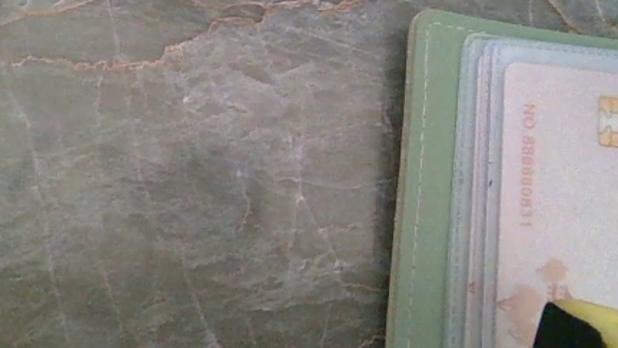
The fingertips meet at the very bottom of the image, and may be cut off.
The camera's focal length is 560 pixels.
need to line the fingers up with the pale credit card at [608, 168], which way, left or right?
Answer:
Looks like right.
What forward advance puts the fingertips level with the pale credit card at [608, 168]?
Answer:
1.6 inches in the pointing direction.
